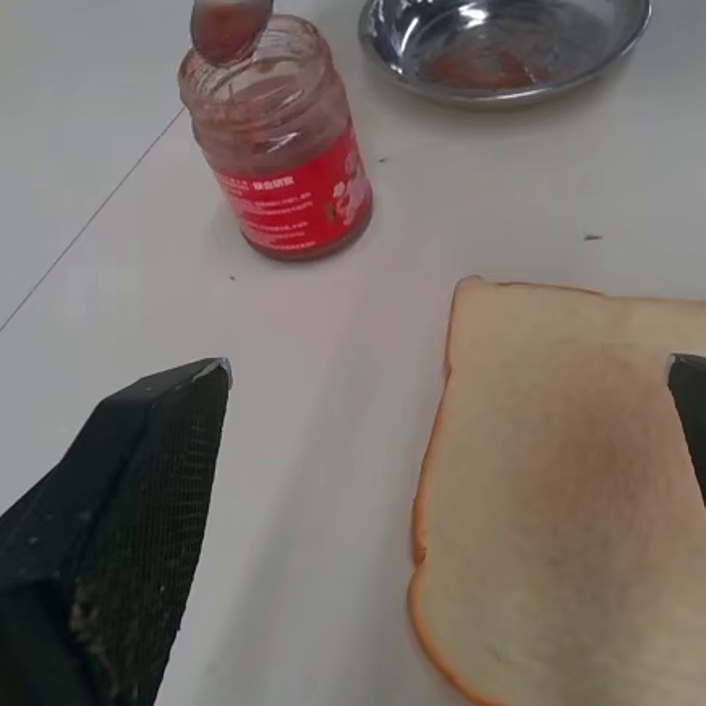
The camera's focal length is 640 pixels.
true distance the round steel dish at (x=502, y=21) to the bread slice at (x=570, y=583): 11 in.
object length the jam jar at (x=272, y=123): 3 in.
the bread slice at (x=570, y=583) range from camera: 6 in.
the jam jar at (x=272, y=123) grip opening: 2 in.
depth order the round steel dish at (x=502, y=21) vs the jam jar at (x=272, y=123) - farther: The round steel dish.
